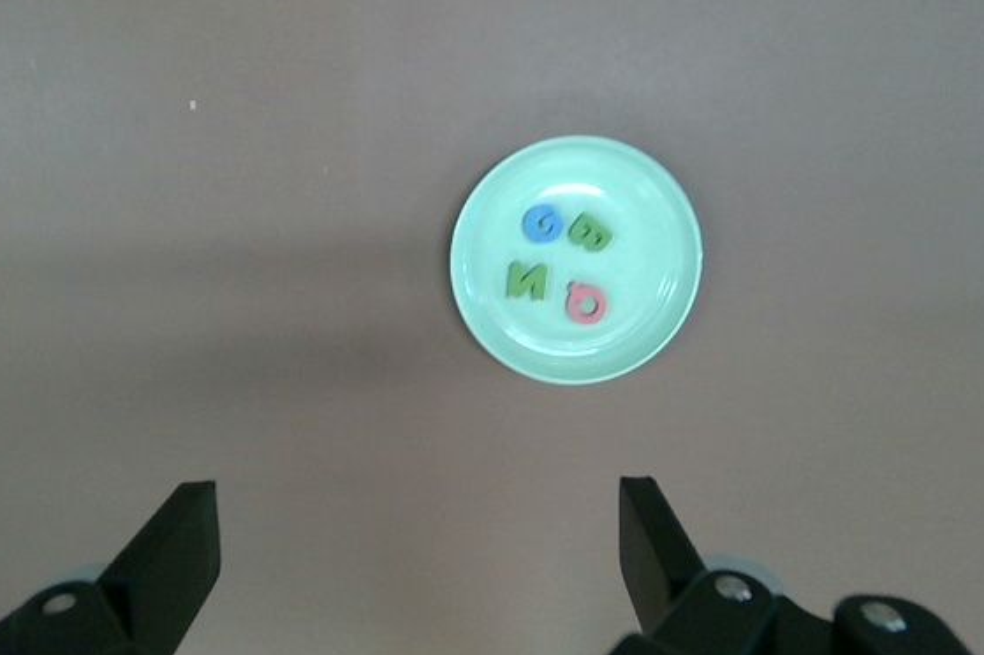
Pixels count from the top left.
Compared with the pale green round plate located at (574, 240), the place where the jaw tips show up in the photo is lower.
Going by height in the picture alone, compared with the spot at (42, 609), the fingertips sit higher.
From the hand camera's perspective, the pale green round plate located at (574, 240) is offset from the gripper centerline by 15 mm up.
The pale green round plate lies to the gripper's right.
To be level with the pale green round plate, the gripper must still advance 397 mm.
